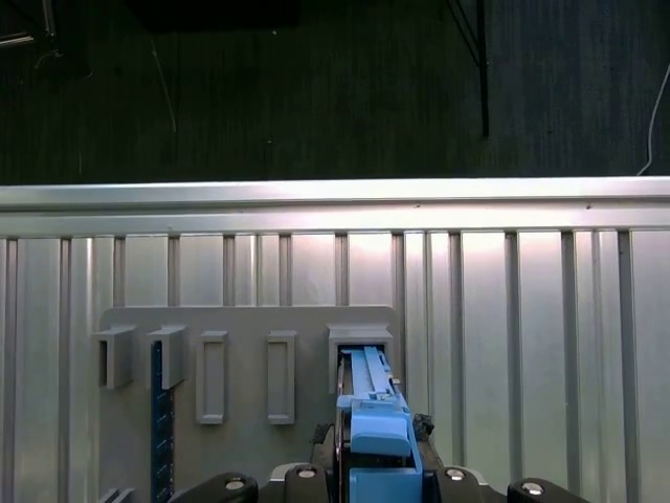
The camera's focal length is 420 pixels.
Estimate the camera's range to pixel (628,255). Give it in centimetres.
28.8 cm

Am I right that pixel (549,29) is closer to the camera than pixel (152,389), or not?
no

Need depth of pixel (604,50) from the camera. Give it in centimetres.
103.4 cm

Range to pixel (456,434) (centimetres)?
28.3 cm

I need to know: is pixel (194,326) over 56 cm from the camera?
no

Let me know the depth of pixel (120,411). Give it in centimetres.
27.9 cm

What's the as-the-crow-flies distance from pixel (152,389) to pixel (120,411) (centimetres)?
4.8 cm

